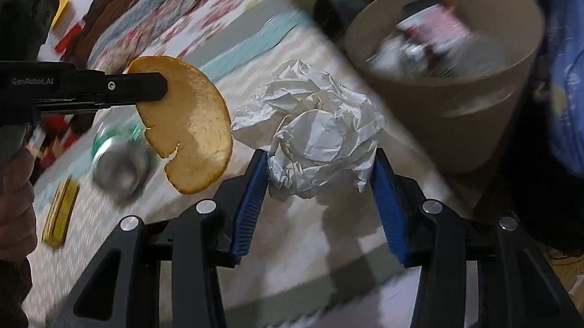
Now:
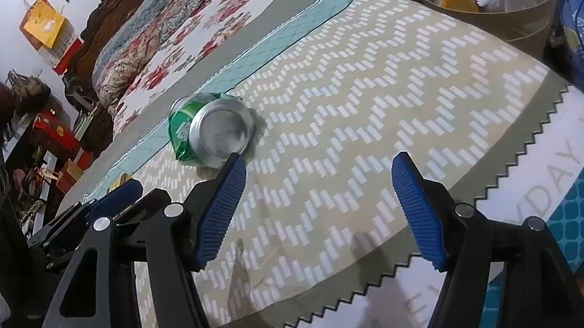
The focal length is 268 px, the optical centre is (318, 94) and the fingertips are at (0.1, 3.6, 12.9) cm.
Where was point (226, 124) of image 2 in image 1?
[117, 165]
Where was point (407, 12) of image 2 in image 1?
[315, 66]
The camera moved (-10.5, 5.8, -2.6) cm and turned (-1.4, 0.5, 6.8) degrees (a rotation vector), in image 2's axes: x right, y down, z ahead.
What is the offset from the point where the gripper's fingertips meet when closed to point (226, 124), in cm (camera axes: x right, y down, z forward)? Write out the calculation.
Same point in image 1: (117, 165)
Lens distortion: too large to triangulate
Depth by eye ≈ 23.3 cm
Right of the camera ≈ -8.4 cm
Down from the camera ≈ 2.7 cm
From the fingertips = (right, down, depth) - fingertips = (-8.4, 2.7, 23.3) - (0.1, 3.6, 12.9) = (-8.5, -0.9, 10.4) cm
Between the fingers? no
